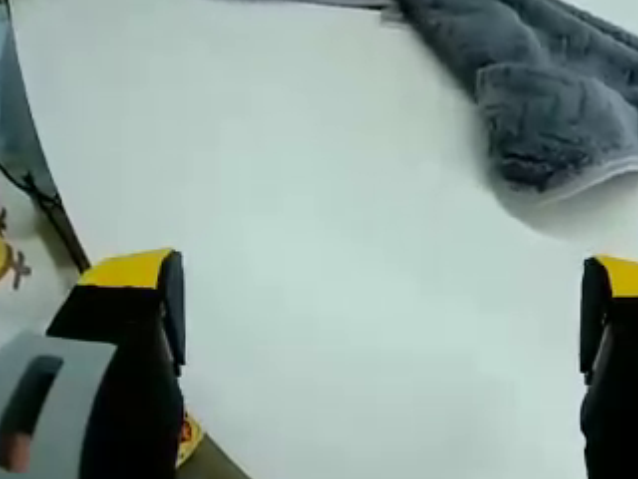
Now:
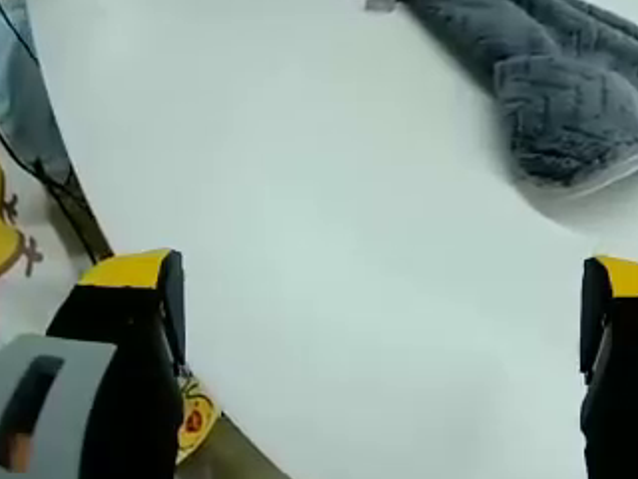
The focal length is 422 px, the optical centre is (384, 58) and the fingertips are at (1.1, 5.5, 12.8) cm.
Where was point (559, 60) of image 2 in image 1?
[541, 67]
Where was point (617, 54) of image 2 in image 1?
[607, 60]
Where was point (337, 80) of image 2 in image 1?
[324, 89]
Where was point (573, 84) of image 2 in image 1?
[552, 90]
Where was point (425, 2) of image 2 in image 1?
[418, 12]
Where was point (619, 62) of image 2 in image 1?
[609, 69]
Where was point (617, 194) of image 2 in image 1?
[590, 200]
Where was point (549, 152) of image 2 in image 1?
[526, 158]
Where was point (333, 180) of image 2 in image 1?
[317, 188]
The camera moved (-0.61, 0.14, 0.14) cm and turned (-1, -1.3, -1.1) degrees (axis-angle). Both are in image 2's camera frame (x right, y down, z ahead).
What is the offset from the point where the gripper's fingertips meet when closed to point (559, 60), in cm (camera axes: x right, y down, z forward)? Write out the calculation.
Match in image 1: (541, 67)
Lens distortion: small
Without the rotation = (541, 67) rotated by (1, 1.3, 1.1) degrees = (552, 63)
Shift in x = 552 - 559 = -7 px, too small to triangulate
Depth ~ 24.9 cm
Right of the camera ~ 11.0 cm
Down from the camera ~ 0.1 cm
Offset = (right, down, depth) - fingertips = (11.0, 0.1, 24.9) - (1.1, 5.5, 12.8) = (9.9, -5.4, 12.1) cm
Between the fingers? no
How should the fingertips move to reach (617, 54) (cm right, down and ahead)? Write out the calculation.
Match in image 1: (607, 60)
Lens distortion: too large to triangulate
Depth ~ 31.3 cm
Right of the camera ~ 19.3 cm
Down from the camera ~ -0.3 cm
Offset = (right, down, depth) - fingertips = (19.3, -0.3, 31.3) - (1.1, 5.5, 12.8) = (18.2, -5.8, 18.5) cm
Between the fingers? no
